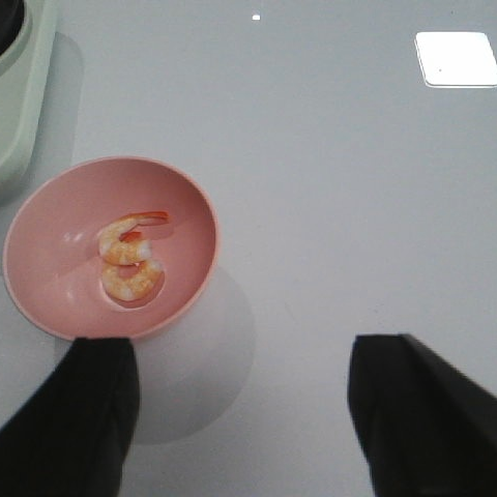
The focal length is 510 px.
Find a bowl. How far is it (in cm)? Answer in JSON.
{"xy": [52, 261], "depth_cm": 34.8}
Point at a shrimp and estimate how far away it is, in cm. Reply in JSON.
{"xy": [123, 247], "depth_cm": 35.6}
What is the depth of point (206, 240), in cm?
33.7
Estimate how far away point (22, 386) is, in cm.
33.6
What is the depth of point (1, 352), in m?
0.35
